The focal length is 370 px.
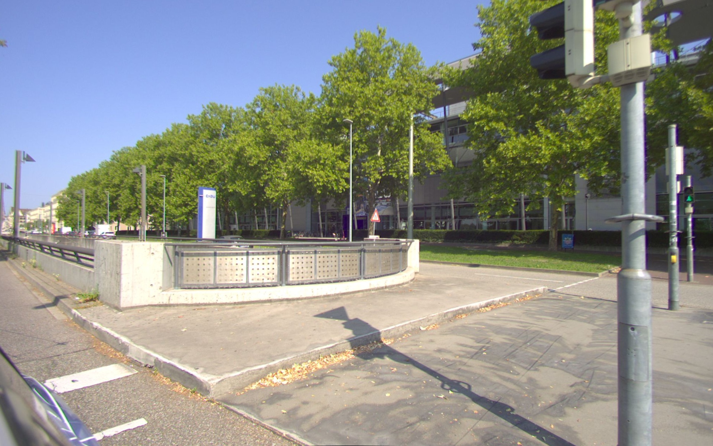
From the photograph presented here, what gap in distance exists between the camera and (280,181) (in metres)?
39.8

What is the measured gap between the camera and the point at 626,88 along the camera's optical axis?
2101 mm

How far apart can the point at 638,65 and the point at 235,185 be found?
3843 centimetres

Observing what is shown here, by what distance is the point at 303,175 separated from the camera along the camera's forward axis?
27.5 m

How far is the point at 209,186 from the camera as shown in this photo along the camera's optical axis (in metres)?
45.1

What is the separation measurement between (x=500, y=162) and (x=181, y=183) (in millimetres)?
38230

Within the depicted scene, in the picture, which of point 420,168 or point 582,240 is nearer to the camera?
point 582,240

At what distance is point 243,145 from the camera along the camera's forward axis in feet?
115

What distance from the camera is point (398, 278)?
27.7 feet

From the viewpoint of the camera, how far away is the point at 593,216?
3646 cm

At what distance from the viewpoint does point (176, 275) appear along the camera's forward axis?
620 cm

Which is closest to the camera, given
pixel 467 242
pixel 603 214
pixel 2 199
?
pixel 467 242

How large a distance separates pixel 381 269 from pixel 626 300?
564 centimetres

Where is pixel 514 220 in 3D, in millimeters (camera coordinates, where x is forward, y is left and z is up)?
(43277, -19128, 105)

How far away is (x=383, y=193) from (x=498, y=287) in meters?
31.5

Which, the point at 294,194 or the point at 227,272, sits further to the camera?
the point at 294,194

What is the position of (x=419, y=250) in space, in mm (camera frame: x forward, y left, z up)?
(11546, -2134, -875)

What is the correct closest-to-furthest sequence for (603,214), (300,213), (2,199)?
(603,214) → (2,199) → (300,213)

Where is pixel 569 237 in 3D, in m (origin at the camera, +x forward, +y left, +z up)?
(23.35, -13.79, -0.98)

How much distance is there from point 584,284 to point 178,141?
51.3 meters

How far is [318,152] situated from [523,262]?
15503mm

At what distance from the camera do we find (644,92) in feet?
6.71

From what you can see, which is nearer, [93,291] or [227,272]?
[227,272]
